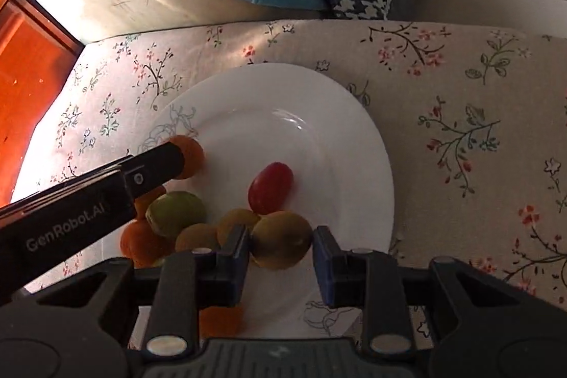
the red tomato width, estimated (inches) = 0.8
the white plate depth (inches) = 9.9
the red tomato span (inches) = 1.2
